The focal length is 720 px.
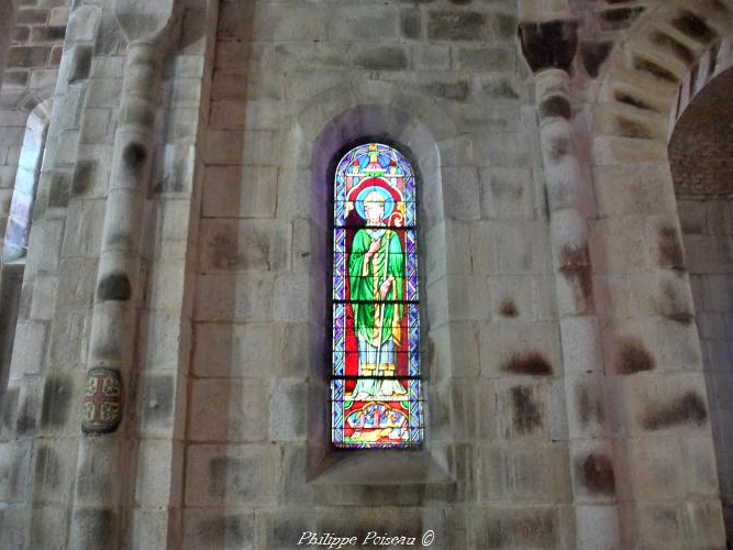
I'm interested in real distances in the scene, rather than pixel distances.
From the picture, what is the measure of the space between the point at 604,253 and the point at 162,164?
10.6 feet

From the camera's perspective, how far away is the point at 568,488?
4.66 metres

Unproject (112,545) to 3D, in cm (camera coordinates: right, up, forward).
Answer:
(-147, -157, 416)

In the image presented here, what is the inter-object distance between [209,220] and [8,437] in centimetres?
196

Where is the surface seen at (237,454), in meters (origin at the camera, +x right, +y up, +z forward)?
(-0.84, -1.17, 4.69)

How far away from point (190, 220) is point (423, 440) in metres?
2.25

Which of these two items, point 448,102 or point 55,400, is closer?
point 55,400

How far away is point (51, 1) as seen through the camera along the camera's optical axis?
27.1 ft

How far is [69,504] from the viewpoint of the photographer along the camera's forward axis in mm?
4311

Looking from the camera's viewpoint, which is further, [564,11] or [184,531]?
[564,11]

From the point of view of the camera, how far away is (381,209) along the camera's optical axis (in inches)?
223

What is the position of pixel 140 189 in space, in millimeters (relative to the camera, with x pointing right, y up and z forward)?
(-1545, 581, 4893)

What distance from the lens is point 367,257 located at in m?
5.52

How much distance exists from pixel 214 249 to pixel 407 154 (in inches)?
69.1

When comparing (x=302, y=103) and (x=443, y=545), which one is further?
(x=302, y=103)

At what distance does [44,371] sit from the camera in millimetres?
4729

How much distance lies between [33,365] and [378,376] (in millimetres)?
2350

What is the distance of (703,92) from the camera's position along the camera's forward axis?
918cm

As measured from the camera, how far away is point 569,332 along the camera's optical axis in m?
4.81

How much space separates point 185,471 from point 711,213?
792cm

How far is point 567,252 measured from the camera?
4.96m
